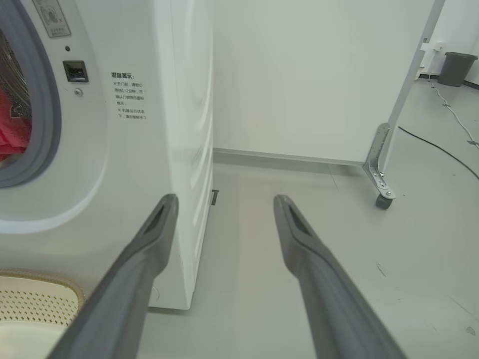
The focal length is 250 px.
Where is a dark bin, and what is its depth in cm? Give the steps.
Position in the image: (458, 61)
Edge pixels: (443, 65), (467, 72)
Apparent span = √((467 - 443)² + (72 - 65)²) = 25 px
True span ≈ 20.4 cm
Depth = focal length · true span / apparent span = 250 · 20.4 / 25 = 204.0 cm
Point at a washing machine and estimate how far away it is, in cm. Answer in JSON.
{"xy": [99, 63], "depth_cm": 22.3}
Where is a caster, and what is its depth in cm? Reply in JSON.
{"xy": [383, 202], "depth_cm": 77.3}
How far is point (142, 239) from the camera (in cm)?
8.6
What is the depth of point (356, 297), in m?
0.07
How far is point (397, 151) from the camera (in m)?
1.12
